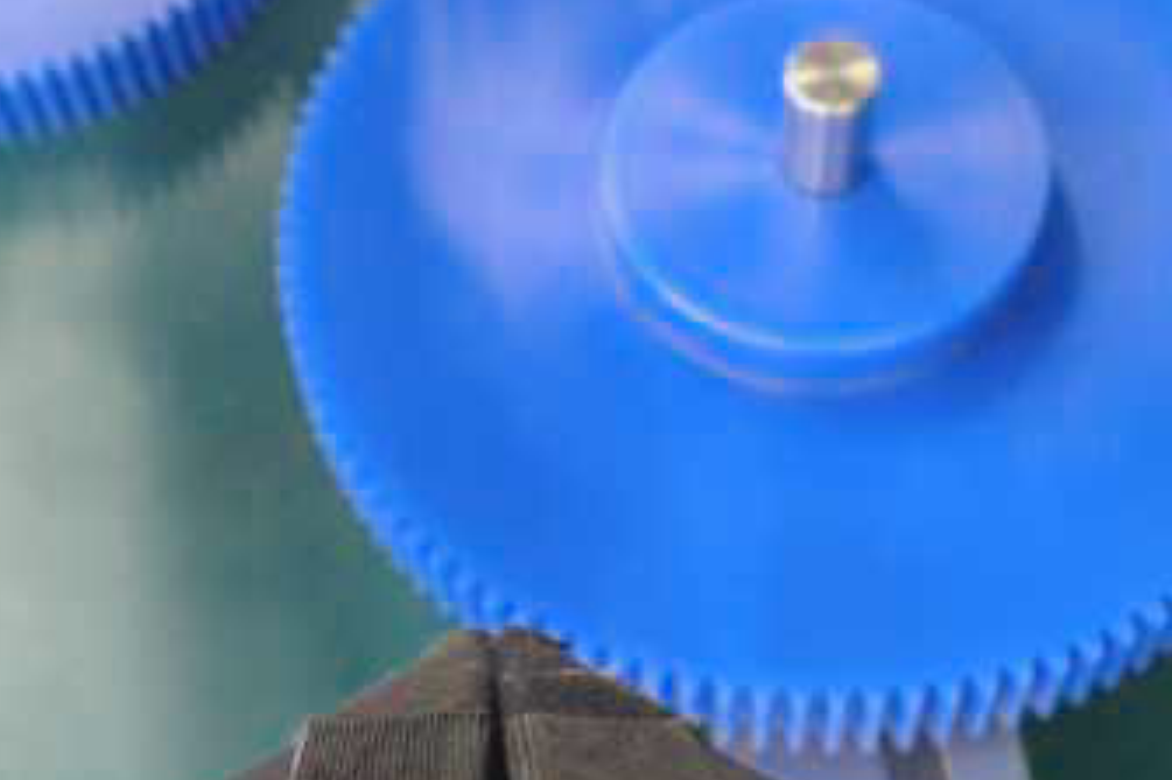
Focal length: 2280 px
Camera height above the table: 30.9 centimeters
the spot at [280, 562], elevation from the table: 0.0 centimeters
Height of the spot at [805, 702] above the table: 4.9 centimeters
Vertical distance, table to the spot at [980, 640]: 5.0 centimeters
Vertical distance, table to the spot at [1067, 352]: 5.2 centimeters
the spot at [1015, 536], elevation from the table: 5.1 centimeters
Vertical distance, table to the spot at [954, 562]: 5.1 centimeters
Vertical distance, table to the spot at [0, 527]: 0.0 centimeters
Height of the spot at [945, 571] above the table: 5.1 centimeters
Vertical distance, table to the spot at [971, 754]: 2.9 centimeters
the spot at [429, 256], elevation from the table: 5.4 centimeters
